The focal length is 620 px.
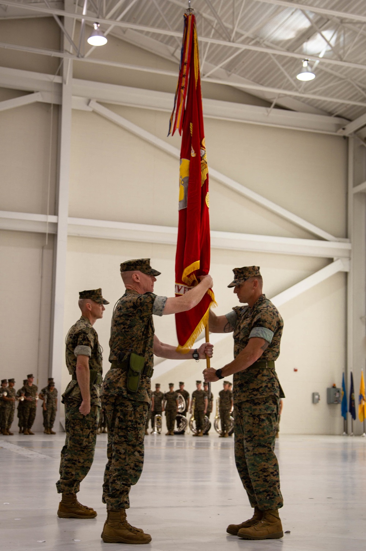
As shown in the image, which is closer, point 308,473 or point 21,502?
point 21,502

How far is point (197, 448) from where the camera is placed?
41.2 ft

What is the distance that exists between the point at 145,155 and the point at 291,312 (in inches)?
272

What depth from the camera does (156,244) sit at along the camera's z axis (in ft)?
62.2

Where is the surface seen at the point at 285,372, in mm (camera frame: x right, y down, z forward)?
(3279, 3121, 19734)

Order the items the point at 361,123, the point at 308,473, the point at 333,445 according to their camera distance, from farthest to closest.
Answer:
the point at 361,123
the point at 333,445
the point at 308,473

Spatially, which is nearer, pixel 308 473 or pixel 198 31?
pixel 308 473

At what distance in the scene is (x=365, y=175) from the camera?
70.3 feet

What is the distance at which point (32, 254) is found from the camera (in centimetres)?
1766

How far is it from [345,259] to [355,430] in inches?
226

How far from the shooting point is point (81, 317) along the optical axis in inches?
204

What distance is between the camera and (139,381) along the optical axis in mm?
3945

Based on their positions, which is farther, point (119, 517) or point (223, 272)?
point (223, 272)

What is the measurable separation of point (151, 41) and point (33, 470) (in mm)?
15236

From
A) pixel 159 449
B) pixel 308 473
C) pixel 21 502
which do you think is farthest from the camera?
pixel 159 449

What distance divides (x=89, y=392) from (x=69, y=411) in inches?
10.5

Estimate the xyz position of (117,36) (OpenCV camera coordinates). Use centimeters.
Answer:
(-204, -746, 1925)

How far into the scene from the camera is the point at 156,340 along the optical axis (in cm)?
439

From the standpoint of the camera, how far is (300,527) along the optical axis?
4.44 m

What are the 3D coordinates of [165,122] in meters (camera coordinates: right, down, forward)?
(-0.55, -4.86, 19.61)

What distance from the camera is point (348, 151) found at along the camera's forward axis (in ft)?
71.9

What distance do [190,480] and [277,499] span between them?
3251 mm

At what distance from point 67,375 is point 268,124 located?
1056 centimetres
